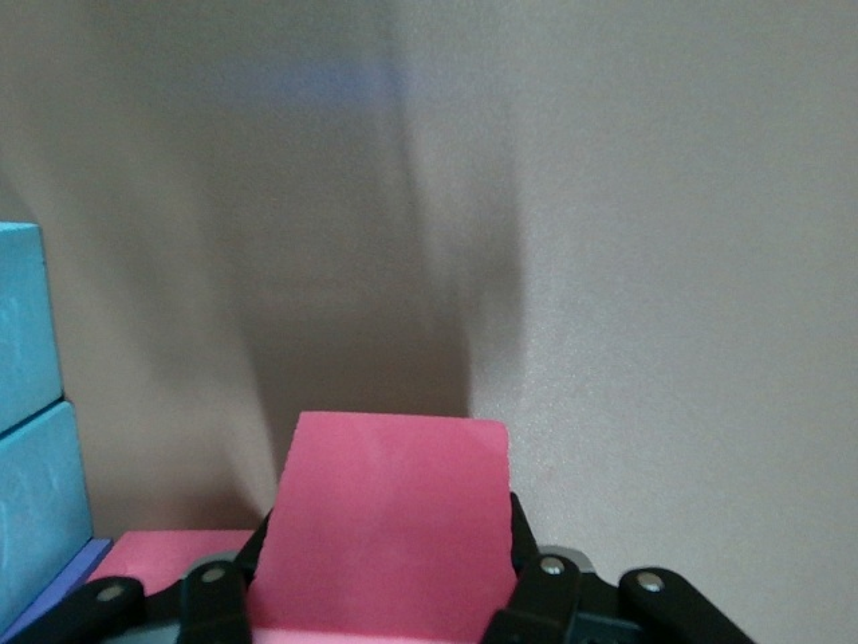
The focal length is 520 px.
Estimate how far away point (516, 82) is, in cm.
16.1
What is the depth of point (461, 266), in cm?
17.7
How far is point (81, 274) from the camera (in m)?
0.177
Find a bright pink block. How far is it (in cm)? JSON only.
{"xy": [389, 542], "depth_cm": 11.4}
